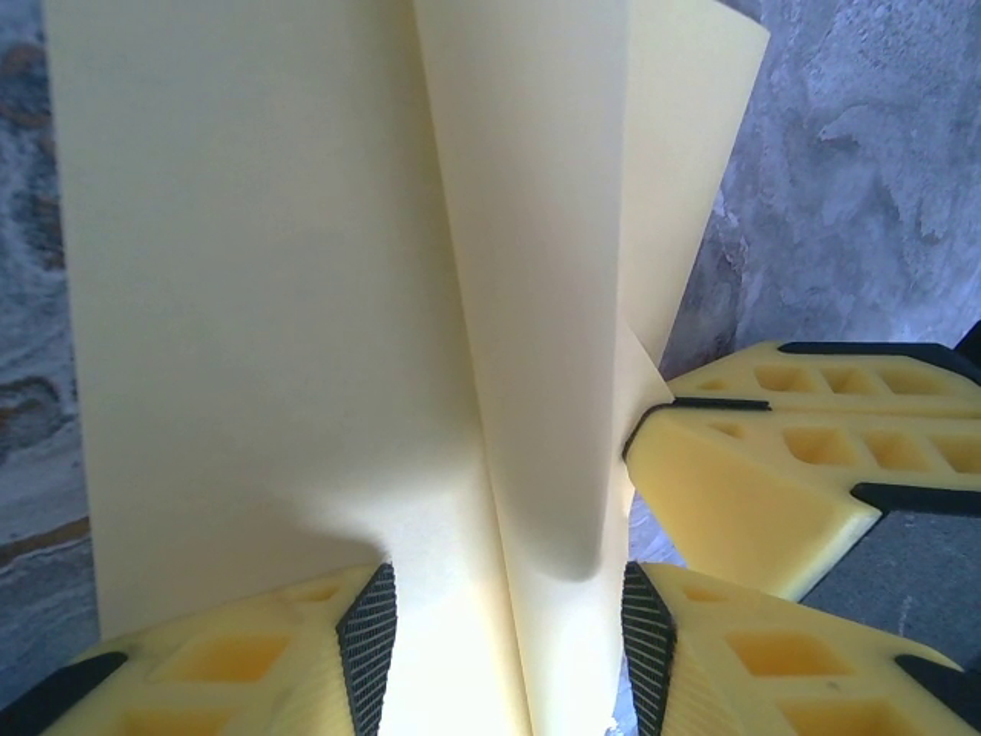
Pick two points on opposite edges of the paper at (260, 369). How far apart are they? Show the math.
Real size ~ 4.4 cm
Opposite edges: (80, 386), (466, 350)
Apparent size = sqrt((466 - 80)**2 + (386 - 350)**2) = 388 px
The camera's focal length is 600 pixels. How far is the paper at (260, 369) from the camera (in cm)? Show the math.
Distance = focal length * real size / apparent size = 600 * 4.4 / 388 = 6.8 cm
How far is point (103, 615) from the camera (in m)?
0.066
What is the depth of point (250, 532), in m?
0.074
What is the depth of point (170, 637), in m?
0.066
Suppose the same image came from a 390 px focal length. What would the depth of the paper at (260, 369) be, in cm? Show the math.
Distance = focal length * real size / apparent size = 390 * 4.4 / 388 = 4.4 cm
